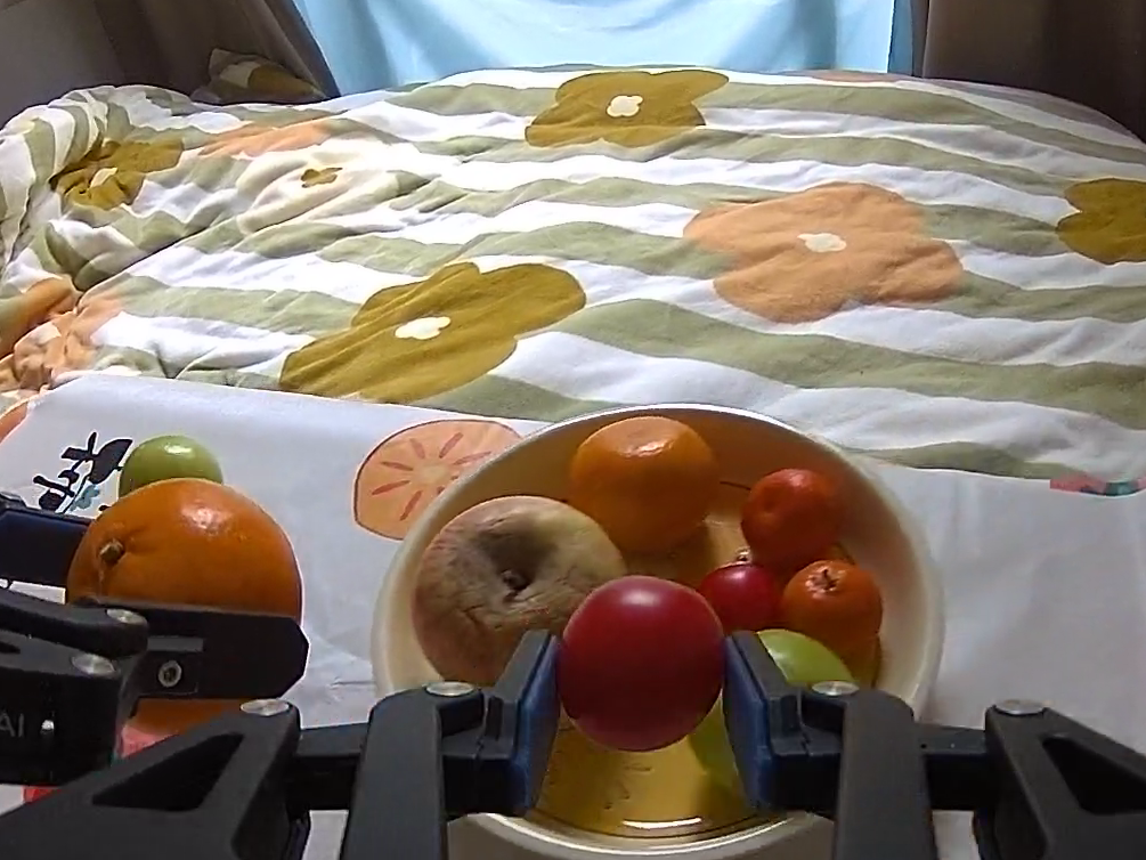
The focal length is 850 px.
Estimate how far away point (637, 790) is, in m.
0.269
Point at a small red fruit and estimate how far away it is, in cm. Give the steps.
Position in the image: (796, 508)
Edge pixels: (744, 539), (840, 495)
Size in the image = √((840 − 744)² + (539 − 495)²) = 106 px
True size ≈ 4.0 cm
Distance = focal length × true size ÷ size in the image = 850 × 4.0 ÷ 106 = 32.1 cm
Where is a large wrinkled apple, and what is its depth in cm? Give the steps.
Position in the image: (505, 569)
Edge pixels: (419, 639), (588, 517)
Size in the image = √((588 − 419)² + (639 − 517)²) = 208 px
True size ≈ 6.9 cm
Distance = focal length × true size ÷ size in the image = 850 × 6.9 ÷ 208 = 28.2 cm
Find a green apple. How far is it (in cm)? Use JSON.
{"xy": [169, 456], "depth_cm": 36.1}
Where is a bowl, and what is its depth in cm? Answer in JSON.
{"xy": [619, 812], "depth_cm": 26.3}
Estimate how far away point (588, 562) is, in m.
0.272
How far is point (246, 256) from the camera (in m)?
1.018
